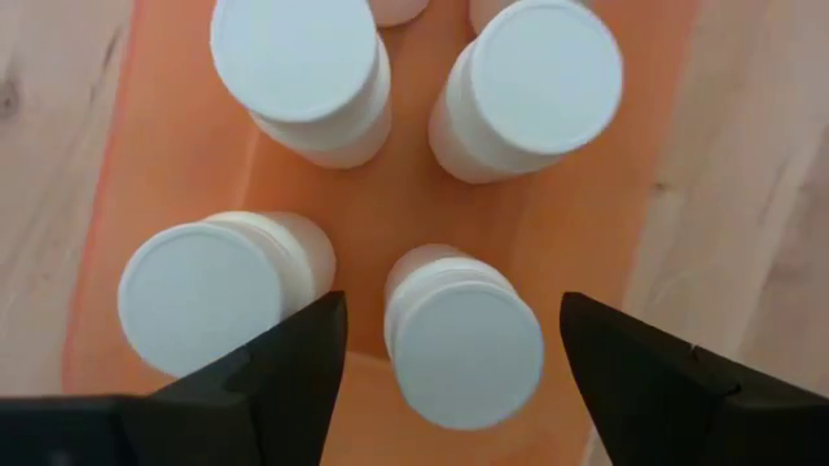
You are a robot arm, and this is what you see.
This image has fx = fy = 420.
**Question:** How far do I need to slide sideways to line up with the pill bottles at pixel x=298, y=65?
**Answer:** 3.6 centimeters to the left

